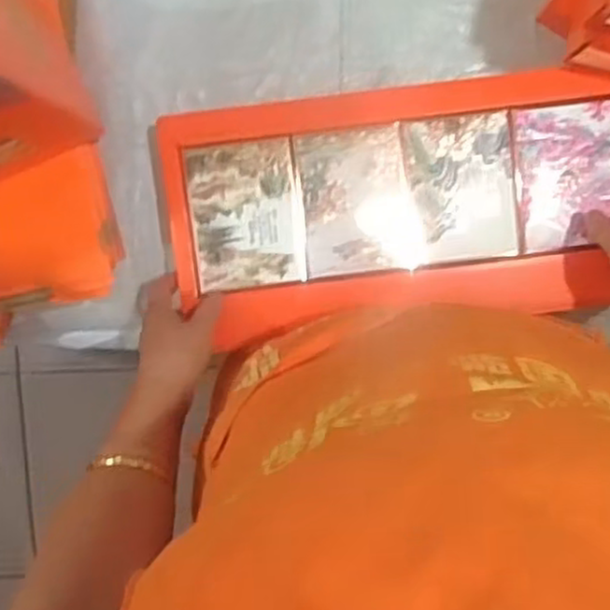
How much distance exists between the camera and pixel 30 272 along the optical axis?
664 mm

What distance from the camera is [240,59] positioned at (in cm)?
70.1

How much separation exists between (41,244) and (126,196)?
0.091m

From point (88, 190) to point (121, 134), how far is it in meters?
0.068

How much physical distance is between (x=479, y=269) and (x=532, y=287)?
0.165 ft

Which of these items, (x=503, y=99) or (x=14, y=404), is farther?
(x=14, y=404)

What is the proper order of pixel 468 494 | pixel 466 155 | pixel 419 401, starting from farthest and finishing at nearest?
pixel 466 155 > pixel 419 401 > pixel 468 494

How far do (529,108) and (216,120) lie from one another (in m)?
0.281

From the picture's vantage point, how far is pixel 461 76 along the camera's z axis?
68.2 centimetres

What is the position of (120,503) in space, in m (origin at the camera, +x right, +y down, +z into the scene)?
(-0.122, 0.131, 0.481)

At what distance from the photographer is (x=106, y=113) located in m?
0.692

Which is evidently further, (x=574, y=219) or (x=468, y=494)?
(x=574, y=219)

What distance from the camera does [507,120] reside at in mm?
649

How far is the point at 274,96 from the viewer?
2.297 ft

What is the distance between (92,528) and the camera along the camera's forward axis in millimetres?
461

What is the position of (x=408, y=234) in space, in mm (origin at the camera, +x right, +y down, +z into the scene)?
(94, -63, 658)

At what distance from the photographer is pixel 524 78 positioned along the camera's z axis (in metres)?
0.665

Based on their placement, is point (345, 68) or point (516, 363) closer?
point (516, 363)

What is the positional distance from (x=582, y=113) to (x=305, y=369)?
36.0 centimetres

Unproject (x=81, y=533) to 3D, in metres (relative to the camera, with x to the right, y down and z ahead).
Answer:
(-0.139, 0.143, 0.454)

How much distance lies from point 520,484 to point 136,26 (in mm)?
602

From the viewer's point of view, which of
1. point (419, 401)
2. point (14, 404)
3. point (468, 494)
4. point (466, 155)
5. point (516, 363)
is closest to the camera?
point (468, 494)

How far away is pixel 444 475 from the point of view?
0.244m
